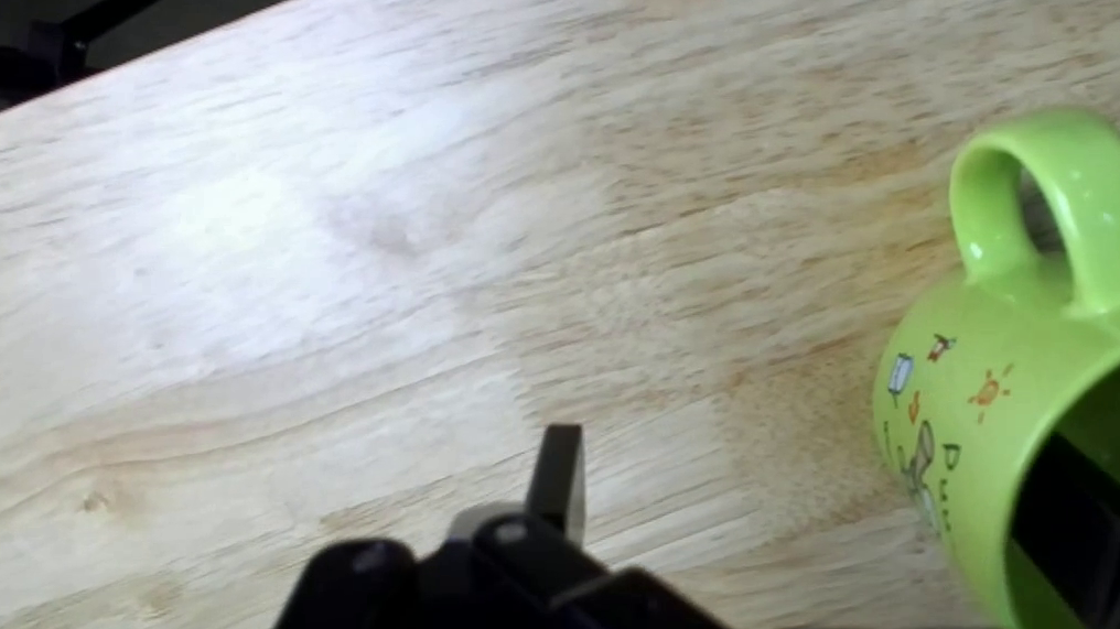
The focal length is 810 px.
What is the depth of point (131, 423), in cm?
24.5
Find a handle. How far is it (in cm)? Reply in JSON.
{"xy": [1058, 143], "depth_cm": 15.7}
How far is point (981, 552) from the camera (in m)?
0.152
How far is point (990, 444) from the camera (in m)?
0.154
